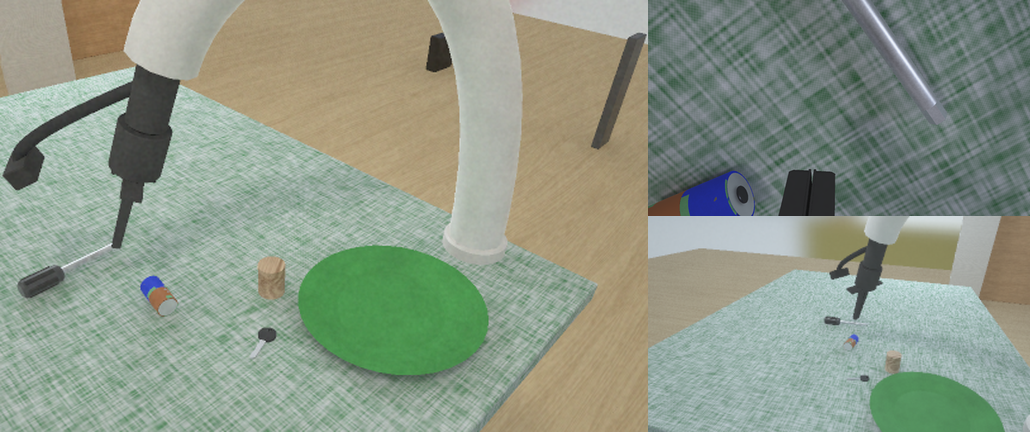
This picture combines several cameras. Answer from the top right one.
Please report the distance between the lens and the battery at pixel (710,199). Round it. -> ~16 cm
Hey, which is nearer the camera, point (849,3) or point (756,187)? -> point (849,3)
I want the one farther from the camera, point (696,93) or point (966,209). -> point (966,209)
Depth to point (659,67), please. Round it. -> ~15 cm
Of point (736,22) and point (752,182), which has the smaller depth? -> point (736,22)
